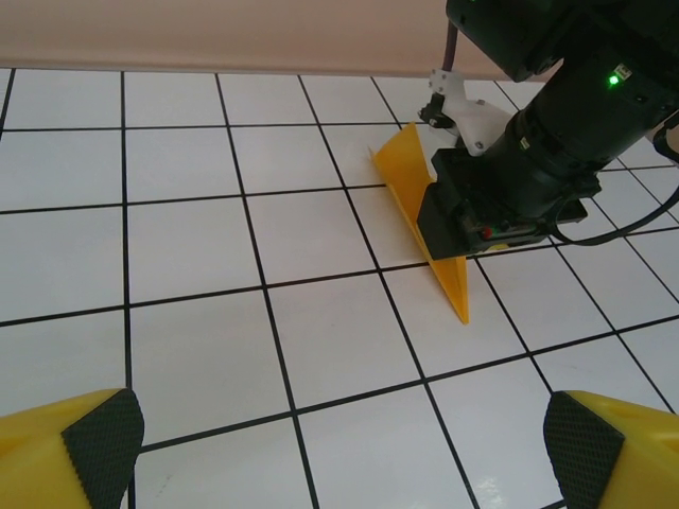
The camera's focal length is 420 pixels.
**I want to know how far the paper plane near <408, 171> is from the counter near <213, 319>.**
8.6 in

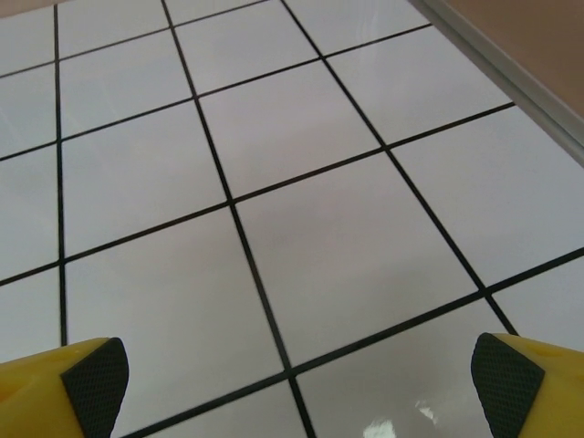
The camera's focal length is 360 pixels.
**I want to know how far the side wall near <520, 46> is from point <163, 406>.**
12.9 in

